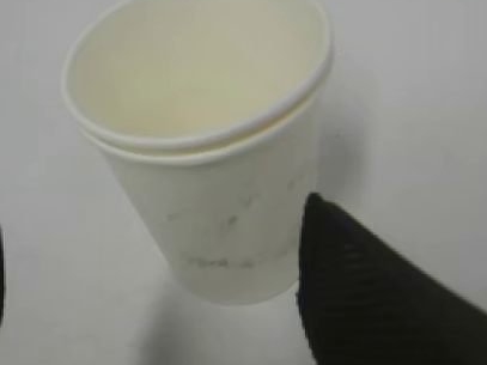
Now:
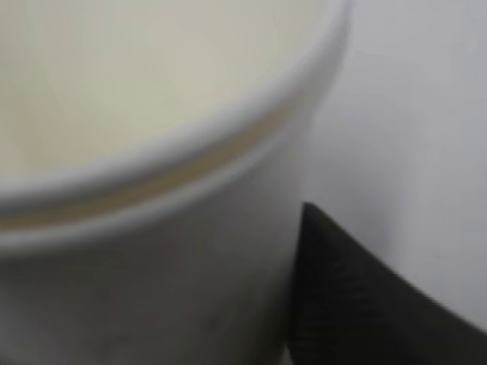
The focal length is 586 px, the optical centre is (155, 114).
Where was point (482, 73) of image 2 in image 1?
[367, 33]
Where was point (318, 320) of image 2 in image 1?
on the gripper
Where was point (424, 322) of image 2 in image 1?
on the gripper
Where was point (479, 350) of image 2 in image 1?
on the gripper
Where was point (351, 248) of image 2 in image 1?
on the gripper
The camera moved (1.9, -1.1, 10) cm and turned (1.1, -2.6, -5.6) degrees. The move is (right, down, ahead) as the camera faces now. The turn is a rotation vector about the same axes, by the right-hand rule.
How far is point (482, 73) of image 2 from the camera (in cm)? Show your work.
Same point in image 1: (367, 33)
Lens distortion: small
Without the rotation = (367, 33) rotated by (-1.1, 2.6, 5.6) degrees = (404, 66)
Shift in x = 404 − 482 = -78 px
Pixels from centre = 404 − 155 = 249 px
Depth = (focal length × move right − pixels from centre × move ahead) / shift = (586 × 1.9 − 249 × 10) / (-78) = (1113.4 − 2490) / (-78) = -1376.6 / (-78) = 17.6 cm
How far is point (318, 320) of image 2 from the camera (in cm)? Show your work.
Same point in image 1: it moves with the camera, so can't triangulate
Estimated depth ≈ 9.8 cm
